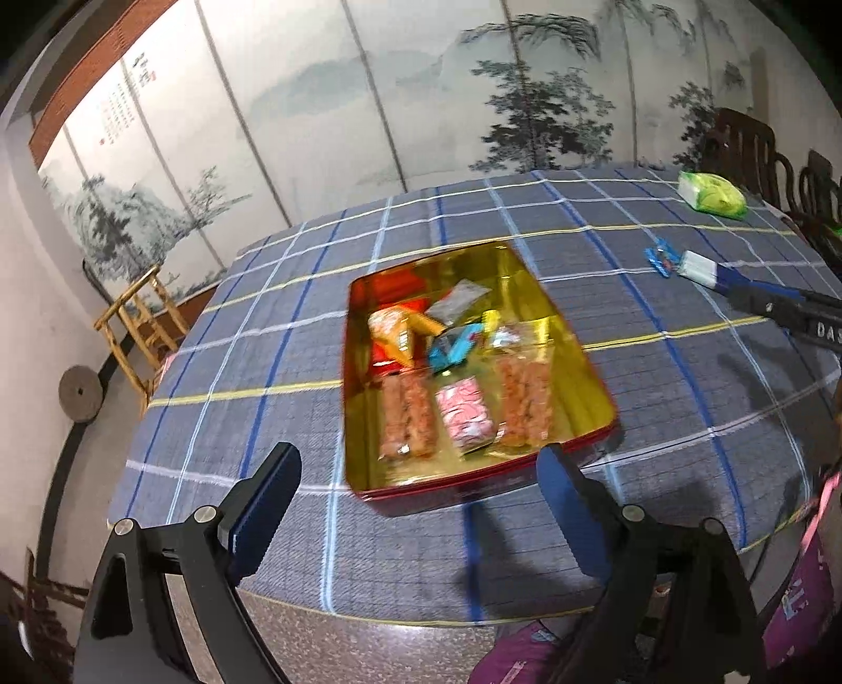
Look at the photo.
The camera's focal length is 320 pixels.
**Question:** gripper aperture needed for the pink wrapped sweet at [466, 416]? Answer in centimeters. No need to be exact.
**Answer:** Approximately 3 cm.

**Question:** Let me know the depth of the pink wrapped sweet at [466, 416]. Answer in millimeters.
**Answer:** I'd say 222 mm.

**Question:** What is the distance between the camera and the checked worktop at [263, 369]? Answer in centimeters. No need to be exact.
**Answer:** Roughly 36 cm from the viewpoint.

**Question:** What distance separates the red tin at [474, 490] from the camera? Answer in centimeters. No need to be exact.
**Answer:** The camera is 19 cm from the red tin at [474, 490].

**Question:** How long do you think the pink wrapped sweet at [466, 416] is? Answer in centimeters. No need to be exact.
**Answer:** Roughly 5 cm.

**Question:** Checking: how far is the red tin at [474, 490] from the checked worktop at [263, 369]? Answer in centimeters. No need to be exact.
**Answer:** Roughly 29 cm.

